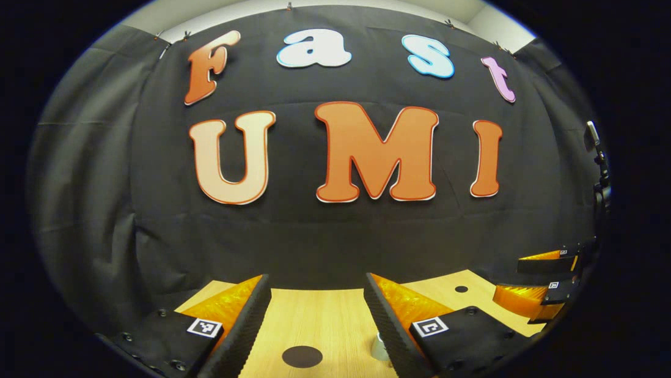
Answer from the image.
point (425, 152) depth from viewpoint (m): 0.293
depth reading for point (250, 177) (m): 0.295
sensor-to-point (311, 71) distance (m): 0.274
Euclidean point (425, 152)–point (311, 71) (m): 0.243
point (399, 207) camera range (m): 0.314
